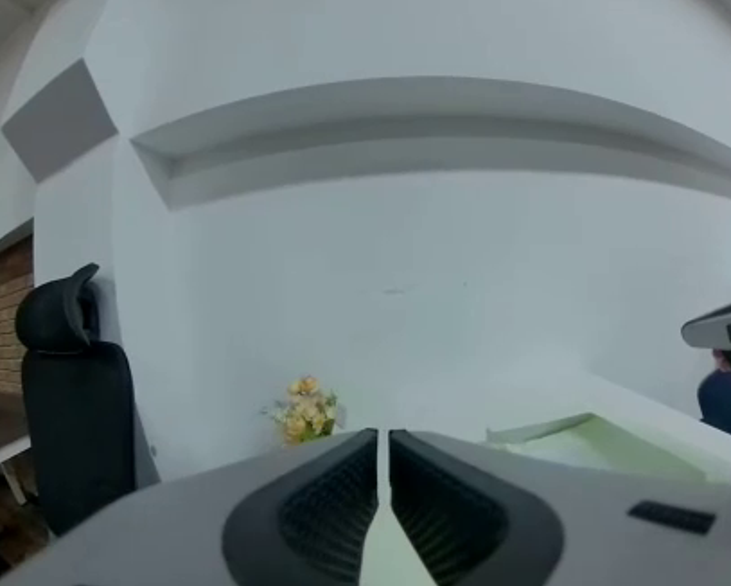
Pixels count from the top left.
how far is pixel x=338, y=117 from pixel x=561, y=166 in real life
Report lengths in cm. Answer: 60.7
Give me the depth of pixel x=417, y=362. Report lengths in cm. Answer: 64.2
Depth estimate for pixel x=444, y=335, please. Report lengths in cm. Answer: 63.8
So how far is pixel x=509, y=299 from pixel x=444, y=335? Report lengths in cm. Answer: 19.0
Distance from camera: which is greater, pixel x=158, y=452 or pixel x=561, y=166? Answer: pixel x=561, y=166
distance camera pixel x=338, y=117
Report lengths in cm. Answer: 59.5
What is the depth value of pixel x=509, y=299? Report lengths in cm. Answer: 63.0
Distance from pixel x=352, y=360 to pixel x=158, y=452? Report lengths in cm. Answer: 51.8
